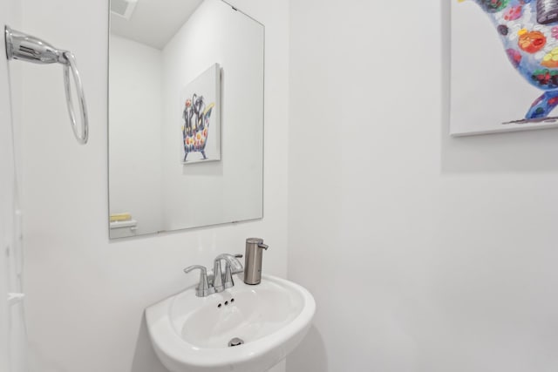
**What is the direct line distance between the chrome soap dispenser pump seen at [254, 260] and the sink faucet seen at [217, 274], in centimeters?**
13.7

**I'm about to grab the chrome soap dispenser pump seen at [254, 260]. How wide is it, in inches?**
2.3

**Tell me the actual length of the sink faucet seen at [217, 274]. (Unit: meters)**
0.195

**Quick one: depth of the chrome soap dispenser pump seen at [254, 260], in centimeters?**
109.7

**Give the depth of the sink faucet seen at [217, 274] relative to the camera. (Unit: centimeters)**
103.5

